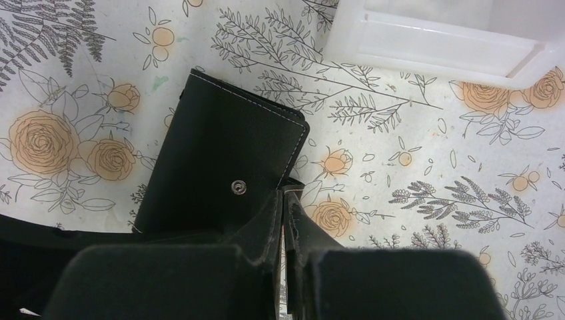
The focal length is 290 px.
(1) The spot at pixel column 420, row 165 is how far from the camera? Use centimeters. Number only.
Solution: 19.6
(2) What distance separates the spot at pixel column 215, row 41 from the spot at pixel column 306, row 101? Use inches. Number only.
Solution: 2.6
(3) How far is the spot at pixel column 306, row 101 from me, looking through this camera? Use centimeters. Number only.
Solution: 18.4
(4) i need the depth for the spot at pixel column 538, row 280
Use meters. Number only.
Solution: 0.216
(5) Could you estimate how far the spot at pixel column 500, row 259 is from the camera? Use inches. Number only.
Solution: 8.3
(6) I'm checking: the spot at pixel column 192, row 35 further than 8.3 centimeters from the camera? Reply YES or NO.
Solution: YES
